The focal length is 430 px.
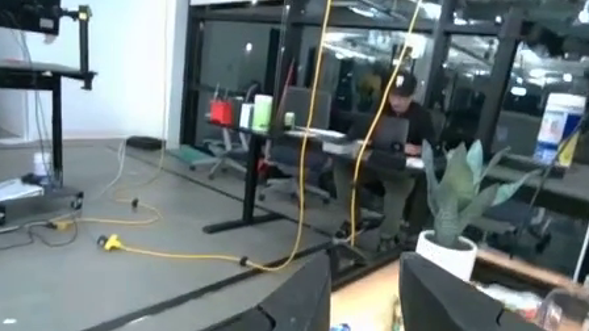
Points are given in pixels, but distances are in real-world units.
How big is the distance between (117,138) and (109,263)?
3043 mm

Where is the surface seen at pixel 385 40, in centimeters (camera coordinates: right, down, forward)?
(85.0, -115.3, 396.8)

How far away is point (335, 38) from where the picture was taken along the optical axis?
14.143 feet

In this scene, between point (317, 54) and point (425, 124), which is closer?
point (425, 124)

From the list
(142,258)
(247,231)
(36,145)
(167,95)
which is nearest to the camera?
(142,258)

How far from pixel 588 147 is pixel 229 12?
448.3 cm

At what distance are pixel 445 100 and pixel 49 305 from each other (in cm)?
312.8

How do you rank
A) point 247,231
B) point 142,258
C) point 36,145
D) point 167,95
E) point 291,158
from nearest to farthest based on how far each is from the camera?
point 142,258 → point 247,231 → point 291,158 → point 36,145 → point 167,95

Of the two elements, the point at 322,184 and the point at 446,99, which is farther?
the point at 322,184

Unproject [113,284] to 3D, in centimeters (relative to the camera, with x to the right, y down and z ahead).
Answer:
(-96.7, 64.1, 229.5)

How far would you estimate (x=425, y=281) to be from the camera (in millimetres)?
82

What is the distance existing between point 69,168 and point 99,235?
1752mm

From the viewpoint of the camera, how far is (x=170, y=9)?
5246 millimetres

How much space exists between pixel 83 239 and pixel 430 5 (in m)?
3.225

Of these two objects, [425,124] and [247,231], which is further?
[247,231]

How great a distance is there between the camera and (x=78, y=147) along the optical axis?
202.62 inches

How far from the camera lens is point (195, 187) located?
423.5 cm

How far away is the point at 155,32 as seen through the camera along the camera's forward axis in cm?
521.1

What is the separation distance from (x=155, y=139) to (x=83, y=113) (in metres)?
0.855

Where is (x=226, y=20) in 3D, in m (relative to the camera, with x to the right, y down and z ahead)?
(-0.768, -1.664, 5.077)

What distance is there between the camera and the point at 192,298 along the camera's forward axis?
223.5 cm

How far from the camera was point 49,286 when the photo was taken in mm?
2202

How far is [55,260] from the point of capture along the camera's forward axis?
2.495 meters
